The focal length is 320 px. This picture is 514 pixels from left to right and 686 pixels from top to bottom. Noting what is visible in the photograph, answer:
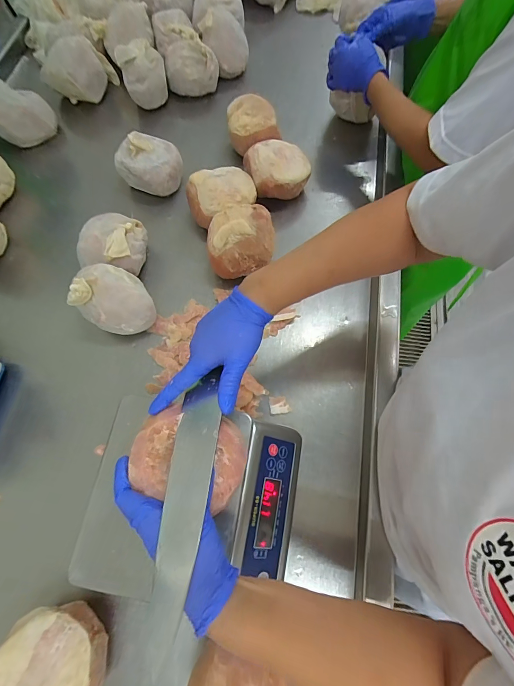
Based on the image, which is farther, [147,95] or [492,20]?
[147,95]

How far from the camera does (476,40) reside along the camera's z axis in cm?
48.6

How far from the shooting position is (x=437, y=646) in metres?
0.268

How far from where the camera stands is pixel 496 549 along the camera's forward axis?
0.666 ft

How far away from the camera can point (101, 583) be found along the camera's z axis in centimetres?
37.2

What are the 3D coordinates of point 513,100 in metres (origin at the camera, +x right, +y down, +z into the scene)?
(0.325, -0.307, 0.411)

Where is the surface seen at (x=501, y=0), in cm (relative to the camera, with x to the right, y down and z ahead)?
(32.9, -46.2, 43.8)

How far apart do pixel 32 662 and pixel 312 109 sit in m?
1.300

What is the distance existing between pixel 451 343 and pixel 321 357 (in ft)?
0.980

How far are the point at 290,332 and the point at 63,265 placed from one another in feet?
1.773

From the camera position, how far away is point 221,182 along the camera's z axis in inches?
25.19

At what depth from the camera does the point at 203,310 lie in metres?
0.621

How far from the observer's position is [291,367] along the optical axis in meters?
0.578

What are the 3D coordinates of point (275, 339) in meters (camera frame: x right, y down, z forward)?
(0.033, -0.007, 0.589)

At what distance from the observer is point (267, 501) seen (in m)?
0.448

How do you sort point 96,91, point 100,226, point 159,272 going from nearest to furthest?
point 100,226 < point 159,272 < point 96,91

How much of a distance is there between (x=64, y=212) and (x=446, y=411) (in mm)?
882

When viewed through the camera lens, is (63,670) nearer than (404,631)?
No

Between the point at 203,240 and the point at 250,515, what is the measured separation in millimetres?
538

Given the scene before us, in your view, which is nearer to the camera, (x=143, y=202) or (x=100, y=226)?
(x=100, y=226)

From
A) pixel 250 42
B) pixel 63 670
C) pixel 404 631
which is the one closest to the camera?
pixel 404 631

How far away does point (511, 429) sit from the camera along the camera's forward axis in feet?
0.688

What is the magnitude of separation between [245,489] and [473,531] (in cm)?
26.5
